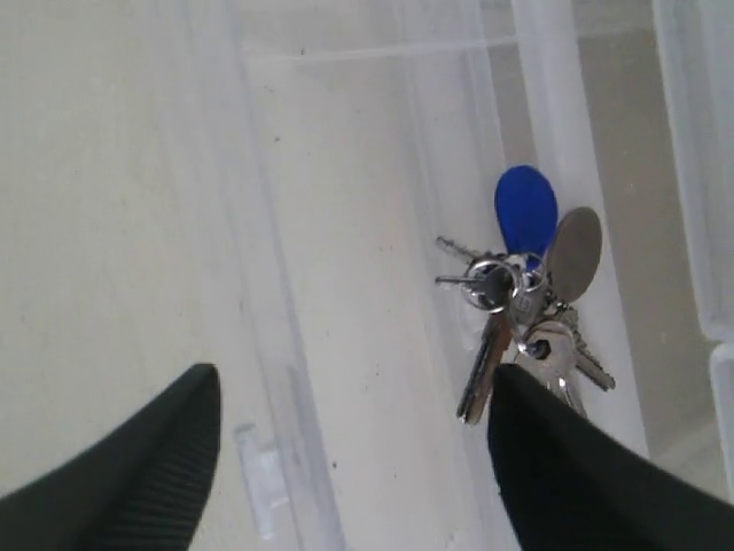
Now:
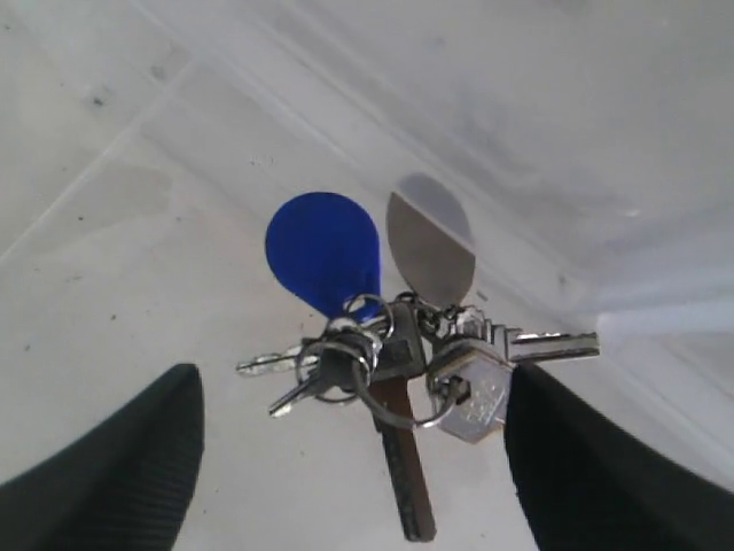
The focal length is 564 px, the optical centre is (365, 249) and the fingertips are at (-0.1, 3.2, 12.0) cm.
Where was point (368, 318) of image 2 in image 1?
[528, 270]
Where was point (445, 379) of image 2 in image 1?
[538, 339]
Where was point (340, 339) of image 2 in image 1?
[513, 268]
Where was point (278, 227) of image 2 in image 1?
[508, 181]
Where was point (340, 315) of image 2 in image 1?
[517, 254]
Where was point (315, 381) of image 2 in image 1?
[477, 282]
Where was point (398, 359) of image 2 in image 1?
[518, 309]
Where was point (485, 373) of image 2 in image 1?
[564, 352]
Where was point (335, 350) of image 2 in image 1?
[506, 272]
